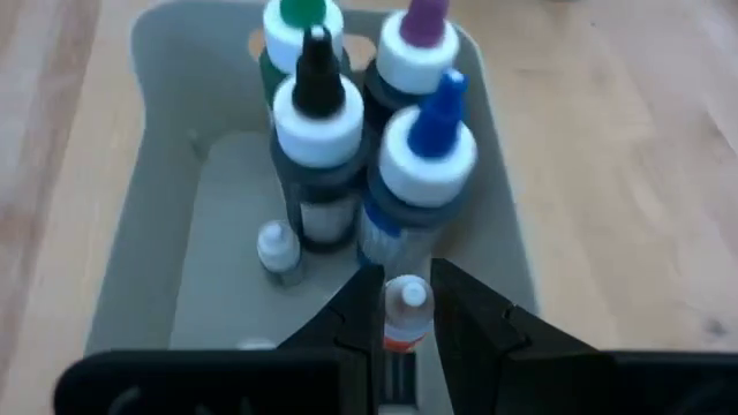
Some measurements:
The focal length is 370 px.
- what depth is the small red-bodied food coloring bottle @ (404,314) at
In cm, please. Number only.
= 9.9
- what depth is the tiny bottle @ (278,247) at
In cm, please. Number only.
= 15.3
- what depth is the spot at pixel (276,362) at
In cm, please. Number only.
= 3.5
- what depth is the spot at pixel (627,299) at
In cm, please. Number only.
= 20.1
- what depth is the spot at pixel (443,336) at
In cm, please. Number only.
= 9.0
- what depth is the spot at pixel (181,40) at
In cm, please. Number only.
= 15.9
